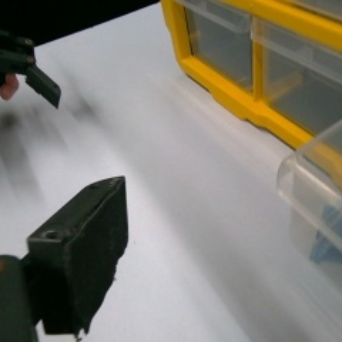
* **relative depth the point at (107, 100) wrt the point at (40, 187):** 7 cm
* **camera depth of the point at (258, 257):** 22 cm
* **the point at (14, 84) range from camera:** 34 cm
* **which nearer the point at (287, 274) or the point at (133, 179):** the point at (287, 274)
* **the point at (221, 278) camera depth:** 21 cm
* **d(the point at (287, 274), the point at (14, 84)):** 31 cm
